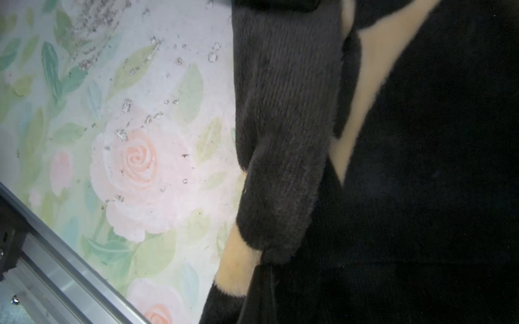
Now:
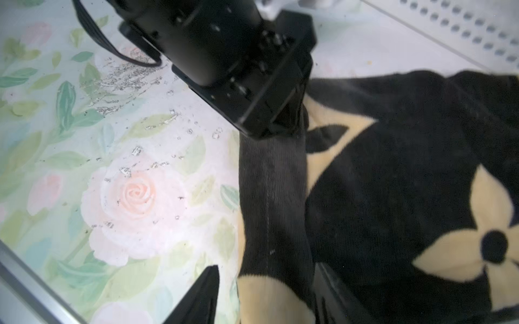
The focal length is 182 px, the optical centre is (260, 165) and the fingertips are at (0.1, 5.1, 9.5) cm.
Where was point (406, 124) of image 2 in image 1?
out of view
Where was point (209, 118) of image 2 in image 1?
[200, 33]
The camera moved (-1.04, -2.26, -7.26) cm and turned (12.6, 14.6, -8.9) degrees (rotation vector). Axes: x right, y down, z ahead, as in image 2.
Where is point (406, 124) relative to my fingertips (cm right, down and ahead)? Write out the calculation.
Same point in image 1: out of view, so can't triangulate
Depth by eye ≈ 18.2 cm
Right of the camera ≈ 14.6 cm
Down from the camera ≈ -3.9 cm
From the fingertips = (right, down, depth) - fingertips = (14.6, -3.9, 18.2) - (0.1, 5.1, 9.5) = (14.5, -9.0, 8.7) cm
Between the fingers? no
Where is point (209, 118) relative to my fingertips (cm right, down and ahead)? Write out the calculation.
Same point in image 1: (200, 33)
Lens distortion: small
Corrected for the turn = (200, 33) rotated by (-12.6, -14.6, 8.9) degrees = (174, 66)
Shift in y = 66 - 118 = -52 px
Pixels from centre = 66 - 165 = -99 px
Depth = (focal length × move down - pixels from centre × move ahead) / shift = (182 × (-2.26) - (-99) × (-7.26)) / (-52) = (-411.32 - 718.74) / (-52) = -1130.06 / (-52) = 21.7 cm
Right of the camera ≈ -6.1 cm
Down from the camera ≈ -5.2 cm
From the fingertips = (right, down, depth) - fingertips = (-6.1, -5.2, 21.7) - (0.1, 5.1, 9.5) = (-6.2, -10.3, 12.2) cm
Between the fingers? no
